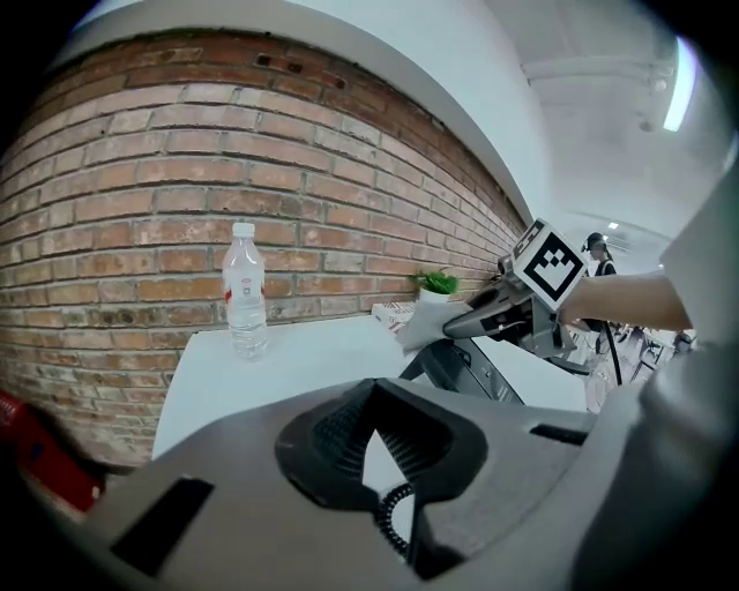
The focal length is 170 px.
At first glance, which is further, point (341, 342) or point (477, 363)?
point (341, 342)

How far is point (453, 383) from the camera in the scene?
0.19 m

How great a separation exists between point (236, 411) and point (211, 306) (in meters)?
0.25

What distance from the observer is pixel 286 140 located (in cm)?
27.5

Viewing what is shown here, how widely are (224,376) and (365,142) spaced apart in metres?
0.59

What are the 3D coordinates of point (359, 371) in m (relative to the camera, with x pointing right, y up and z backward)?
(-0.021, -0.140, -0.303)

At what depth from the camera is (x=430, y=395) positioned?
82 millimetres

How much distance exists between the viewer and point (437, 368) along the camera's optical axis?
20.8 cm

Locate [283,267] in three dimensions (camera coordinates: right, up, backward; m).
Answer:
(-0.198, 0.062, -0.367)

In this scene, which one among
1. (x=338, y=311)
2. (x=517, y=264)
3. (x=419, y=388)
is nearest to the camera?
(x=419, y=388)

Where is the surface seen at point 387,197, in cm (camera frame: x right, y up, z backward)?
(4.5, 27.4, -45.5)

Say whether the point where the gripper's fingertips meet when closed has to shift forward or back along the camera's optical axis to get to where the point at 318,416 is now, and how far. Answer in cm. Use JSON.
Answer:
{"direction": "back", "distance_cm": 4.8}

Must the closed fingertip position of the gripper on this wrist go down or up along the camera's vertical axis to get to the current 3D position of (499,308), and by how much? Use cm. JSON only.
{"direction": "up", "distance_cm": 3.7}

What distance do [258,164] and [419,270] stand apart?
1.853 feet

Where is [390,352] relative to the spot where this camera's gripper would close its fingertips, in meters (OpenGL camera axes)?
(0.035, -0.076, -0.266)

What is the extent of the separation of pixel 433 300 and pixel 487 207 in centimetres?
68.8

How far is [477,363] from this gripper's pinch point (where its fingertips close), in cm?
20.6

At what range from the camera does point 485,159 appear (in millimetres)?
559

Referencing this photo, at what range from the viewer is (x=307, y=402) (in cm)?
7.5

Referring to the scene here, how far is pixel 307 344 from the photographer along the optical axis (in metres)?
0.35

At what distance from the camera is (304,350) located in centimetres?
33.1

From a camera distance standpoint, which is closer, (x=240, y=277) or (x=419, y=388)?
(x=419, y=388)

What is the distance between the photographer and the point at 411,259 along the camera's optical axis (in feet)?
1.90

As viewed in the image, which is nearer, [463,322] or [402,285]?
[463,322]

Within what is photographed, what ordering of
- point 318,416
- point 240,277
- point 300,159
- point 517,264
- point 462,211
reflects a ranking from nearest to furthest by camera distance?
1. point 318,416
2. point 517,264
3. point 240,277
4. point 300,159
5. point 462,211

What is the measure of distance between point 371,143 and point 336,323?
19.41 inches

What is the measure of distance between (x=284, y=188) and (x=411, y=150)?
0.40m
